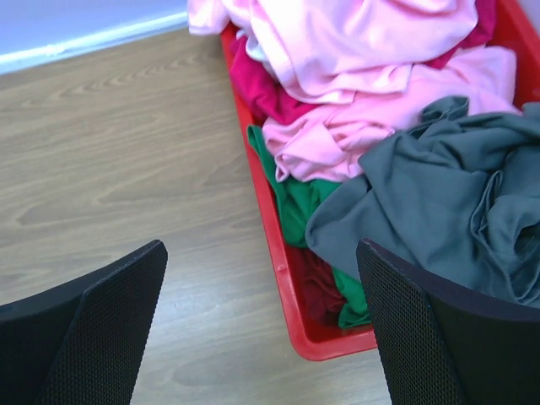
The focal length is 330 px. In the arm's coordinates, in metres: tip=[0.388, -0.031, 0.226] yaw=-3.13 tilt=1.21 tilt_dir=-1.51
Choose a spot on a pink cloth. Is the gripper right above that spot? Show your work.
Pink cloth: at (321, 147)
Spot straight below the gripper: (285, 280)
Error right in the picture ≈ 0.035 m
Error up in the picture ≈ 0.104 m
Picture right, in the arm's axes = (cos(yaw), sin(yaw)) = (cos(-3.13), sin(-3.13)) = (-1.000, -0.012)
Picture up, in the arm's axes = (-sin(yaw), cos(yaw)) = (0.012, -1.000)
Move = error right * picture right + error up * picture up = 0.035 * (-1.000, -0.012) + 0.104 * (0.012, -1.000) = (-0.034, -0.104) m
New position = tip + move = (0.388, -0.031) + (-0.034, -0.104) = (0.354, -0.135) m
Length of the move = sqrt((-0.034)^2 + (-0.104)^2) = 0.109 m
Lined up (within 0.02 m)? 0.109 >= 0.02, so no
